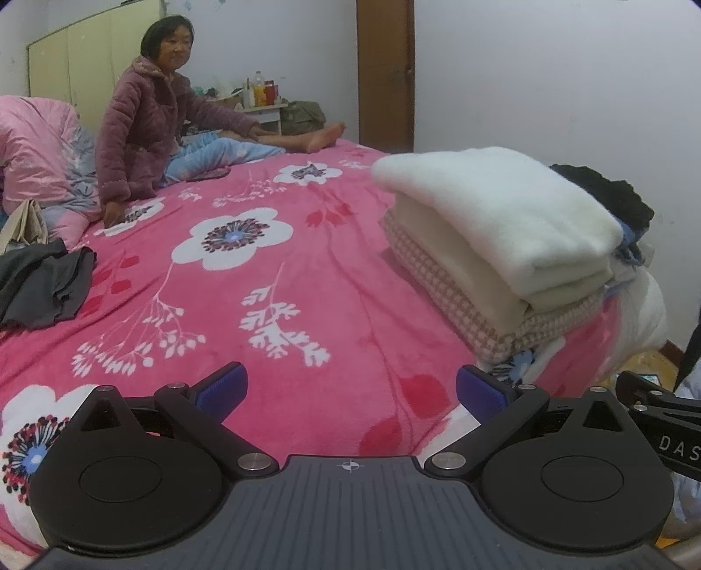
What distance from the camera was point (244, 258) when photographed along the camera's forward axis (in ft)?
1.715

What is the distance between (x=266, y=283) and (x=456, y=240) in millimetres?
267

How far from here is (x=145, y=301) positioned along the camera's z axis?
0.432m

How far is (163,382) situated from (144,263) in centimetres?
33.1

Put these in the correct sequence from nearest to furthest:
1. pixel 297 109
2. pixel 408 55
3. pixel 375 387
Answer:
1. pixel 375 387
2. pixel 408 55
3. pixel 297 109

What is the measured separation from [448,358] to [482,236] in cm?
13.1

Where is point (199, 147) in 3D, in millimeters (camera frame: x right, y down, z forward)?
(-610, -557, 1129)

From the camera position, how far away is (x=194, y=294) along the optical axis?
1.439 feet

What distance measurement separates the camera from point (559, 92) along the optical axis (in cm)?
101.1

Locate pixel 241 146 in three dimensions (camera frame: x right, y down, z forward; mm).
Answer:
(-419, -533, 1116)

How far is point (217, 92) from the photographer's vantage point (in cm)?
194.7

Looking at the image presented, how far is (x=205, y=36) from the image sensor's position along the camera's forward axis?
1.754 metres

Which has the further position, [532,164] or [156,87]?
[156,87]

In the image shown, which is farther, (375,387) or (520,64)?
(520,64)

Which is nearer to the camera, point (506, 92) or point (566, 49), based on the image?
point (566, 49)

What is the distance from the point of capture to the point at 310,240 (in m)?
0.565

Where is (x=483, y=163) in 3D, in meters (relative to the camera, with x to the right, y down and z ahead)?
(0.158, -0.150, 0.355)

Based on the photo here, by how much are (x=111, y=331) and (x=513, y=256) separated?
0.493 meters

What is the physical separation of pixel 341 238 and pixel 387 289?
17.6 centimetres

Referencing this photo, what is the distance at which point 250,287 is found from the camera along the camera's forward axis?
1.472ft

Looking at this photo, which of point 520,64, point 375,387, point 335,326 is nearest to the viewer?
point 375,387

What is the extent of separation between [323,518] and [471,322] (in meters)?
0.312

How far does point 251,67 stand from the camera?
80.27 inches
